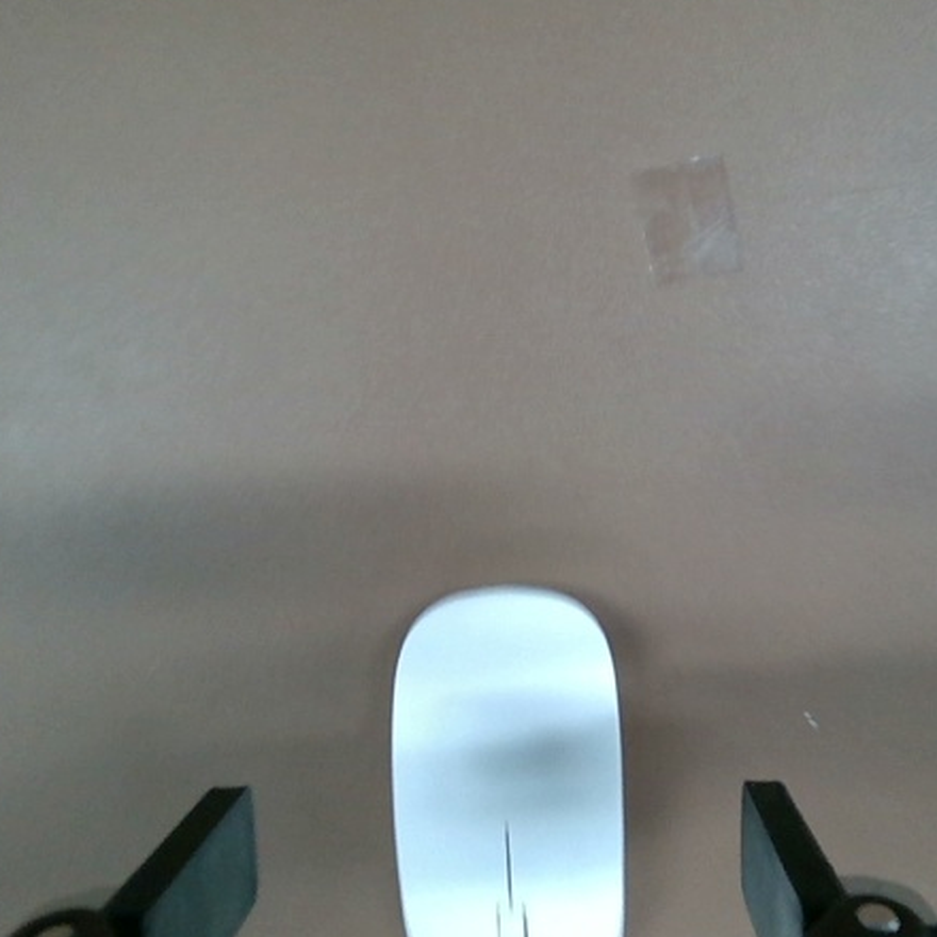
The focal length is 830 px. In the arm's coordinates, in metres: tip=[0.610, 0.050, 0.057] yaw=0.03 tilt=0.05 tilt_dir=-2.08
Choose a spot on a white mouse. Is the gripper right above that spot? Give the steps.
White mouse: pixel (507, 744)
Going straight down, the gripper lands at: (517, 714)
Error right in the image ≈ -0.003 m
Error up in the image ≈ -0.008 m
Image right, in the arm's axes = (cos(yaw), sin(yaw)) = (cos(0.03), sin(0.03)) = (1.000, 0.030)
Image up, in the arm's axes = (-sin(yaw), cos(yaw)) = (-0.030, 1.000)
Move = error right × image right + error up × image up = -0.003 × (1.000, 0.030) + (-0.008) × (-0.030, 1.000) = (-0.003, -0.008) m
New position = tip + move = (0.610, 0.050) + (-0.003, -0.008) = (0.607, 0.042) m
Length of the move = √((-0.003)² + (-0.008)²) = 0.009 m
Lined up (within 0.02 m)? 0.009 < 0.02, so yes
